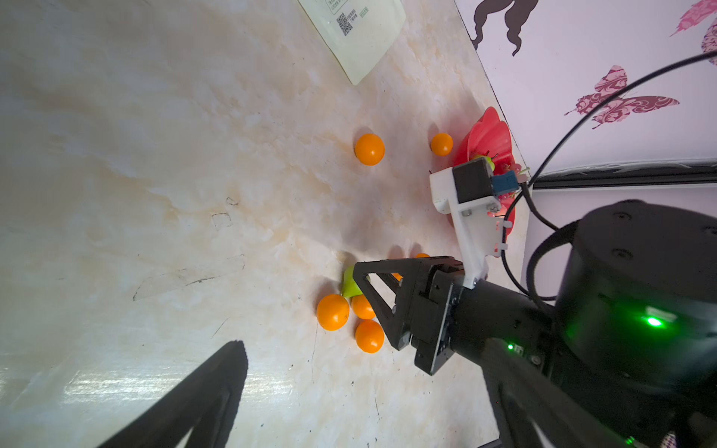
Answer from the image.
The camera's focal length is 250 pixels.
Point (86, 294) — depth, in cm?
=> 14.7 cm
Point (509, 81) is how far from the camera, in cm?
=> 59.7 cm
Is the camera closer to point (98, 25) than to point (584, 289)? Answer yes or no.
=> No
Which is farther from the spot the photo was taken from, point (464, 397) or point (516, 314)?
=> Point (464, 397)
camera to point (73, 353) distance pls
Answer in cm.
=> 14.4 cm
Kindly provide the distance between point (509, 81) and point (464, 397). Answer in cm.
=> 66.1 cm
Distance of point (584, 289) relative to point (86, 294), in cm?
=> 26.7 cm
